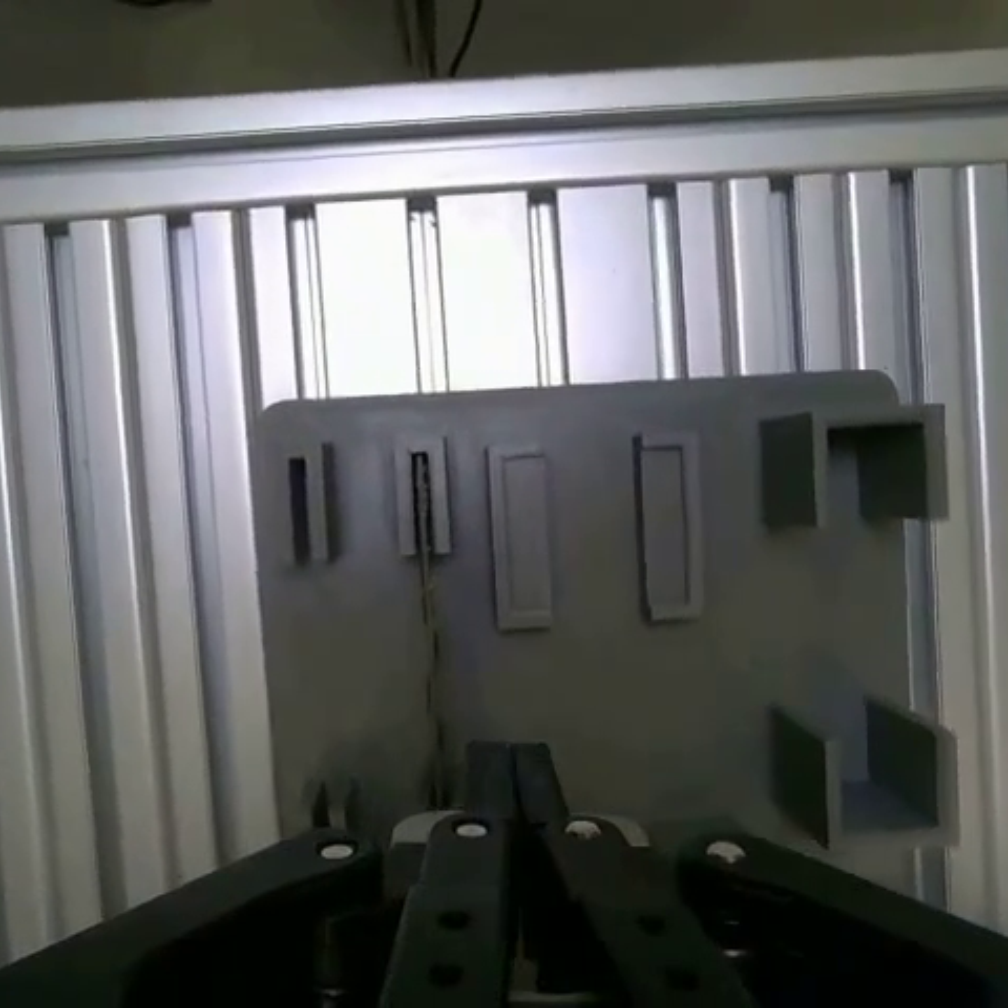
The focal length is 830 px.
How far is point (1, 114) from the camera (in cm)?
26.6
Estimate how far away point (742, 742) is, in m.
0.268
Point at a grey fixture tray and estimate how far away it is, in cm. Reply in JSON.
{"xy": [668, 557], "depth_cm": 25.9}
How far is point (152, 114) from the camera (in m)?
0.266
